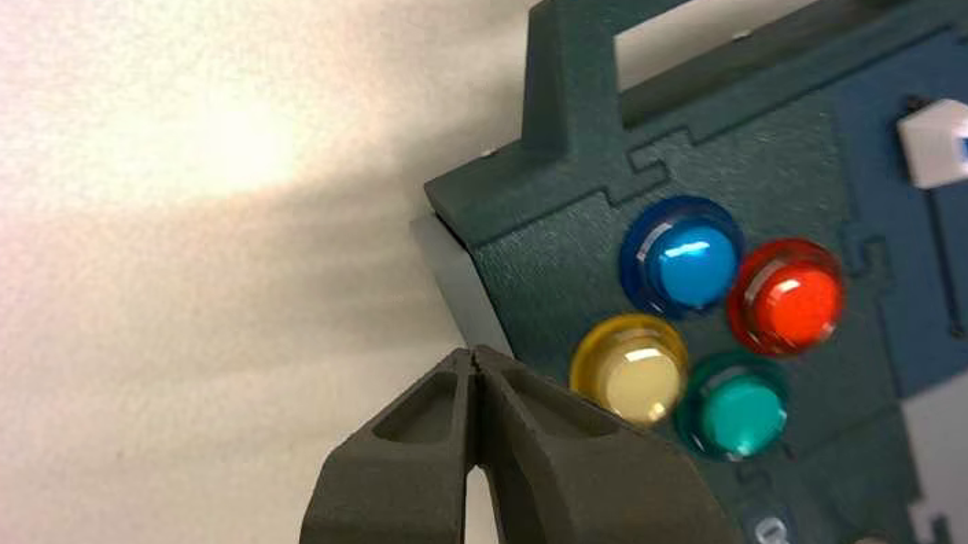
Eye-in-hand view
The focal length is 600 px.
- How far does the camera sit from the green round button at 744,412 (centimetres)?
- 15.9 centimetres
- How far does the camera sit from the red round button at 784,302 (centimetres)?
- 15.3 centimetres
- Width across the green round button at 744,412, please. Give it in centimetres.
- 2.2 centimetres
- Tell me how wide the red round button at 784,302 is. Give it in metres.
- 0.029 metres
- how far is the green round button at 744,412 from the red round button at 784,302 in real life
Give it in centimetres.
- 3.1 centimetres
